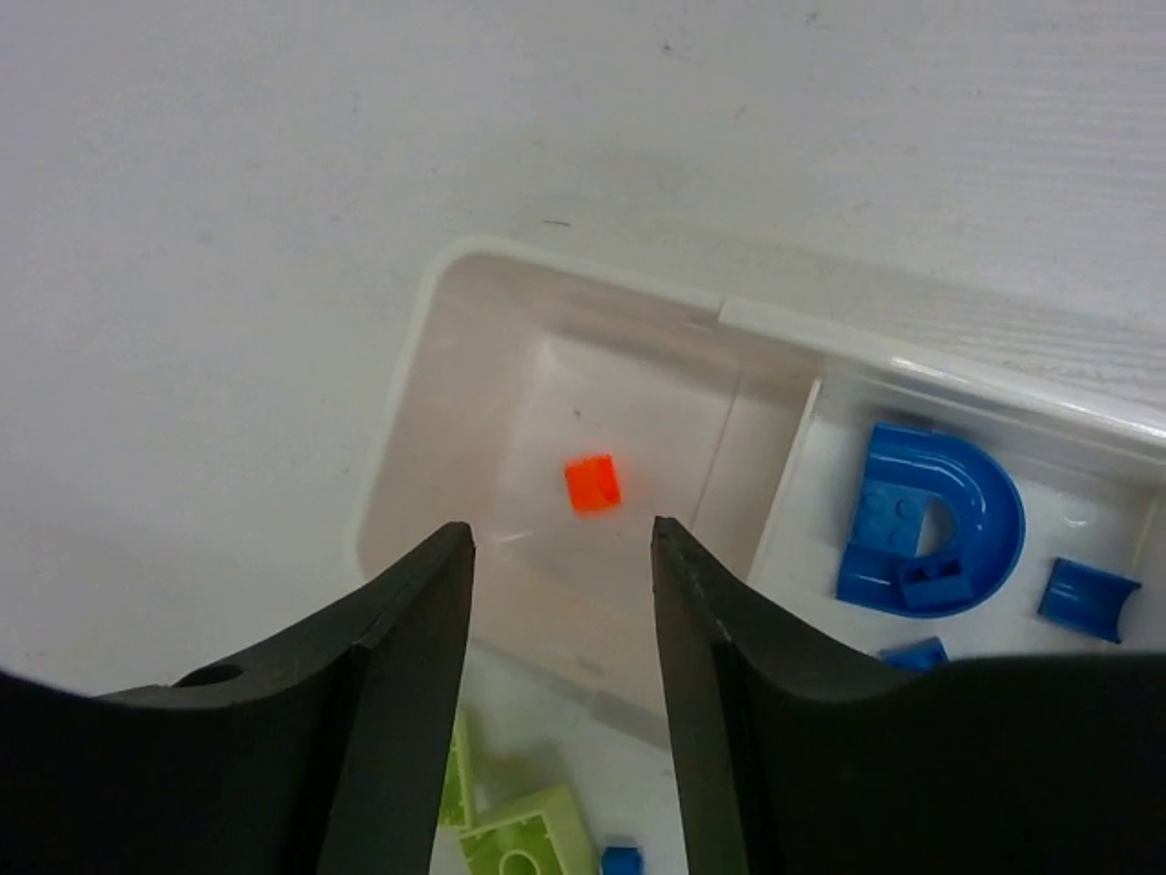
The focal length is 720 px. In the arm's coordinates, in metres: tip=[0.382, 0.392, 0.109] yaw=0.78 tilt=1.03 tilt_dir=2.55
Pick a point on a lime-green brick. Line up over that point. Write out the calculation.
Lime-green brick: at (532, 837)
Where the gripper would land: (652, 534)
Error right in the image: about -0.034 m
Error up in the image: about -0.087 m
Image right, in the arm's axes = (cos(yaw), sin(yaw)) = (cos(0.78), sin(0.78)) = (0.711, 0.703)
Image up, in the arm's axes = (-sin(yaw), cos(yaw)) = (-0.703, 0.711)
Move = error right * image right + error up * image up = -0.034 * (0.711, 0.703) + (-0.087) * (-0.703, 0.711) = (0.037, -0.086) m
Target = tip + move = (0.382, 0.392) + (0.037, -0.086) = (0.419, 0.306) m
Distance to move = sqrt(0.037^2 + (-0.086)^2) = 0.094 m
Lined up to begin with (within 0.02 m)? 0.094 >= 0.02, so no
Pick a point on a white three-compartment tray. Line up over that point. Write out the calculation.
White three-compartment tray: at (735, 409)
Where the gripper would land: (652, 534)
Error right in the image: about 0.028 m
Error up in the image: about 0.037 m
Image right, in the arm's axes = (cos(yaw), sin(yaw)) = (cos(0.78), sin(0.78)) = (0.711, 0.703)
Image up, in the arm's axes = (-sin(yaw), cos(yaw)) = (-0.703, 0.711)
Move = error right * image right + error up * image up = 0.028 * (0.711, 0.703) + 0.037 * (-0.703, 0.711) = (-0.006, 0.046) m
Target = tip + move = (0.382, 0.392) + (-0.006, 0.046) = (0.376, 0.438) m
Distance to move = sqrt((-0.006)^2 + 0.046^2) = 0.046 m
Lined up to begin with (within 0.02 m)? 0.046 >= 0.02, so no
